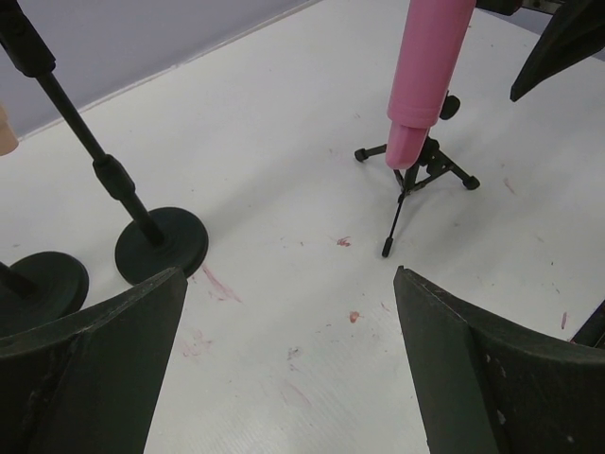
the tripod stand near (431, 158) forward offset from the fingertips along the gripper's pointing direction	24 cm
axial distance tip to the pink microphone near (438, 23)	12 cm
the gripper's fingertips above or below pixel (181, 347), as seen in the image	above
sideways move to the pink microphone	right 7 cm
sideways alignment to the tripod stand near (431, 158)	right 14 cm
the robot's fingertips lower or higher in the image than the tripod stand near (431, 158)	lower
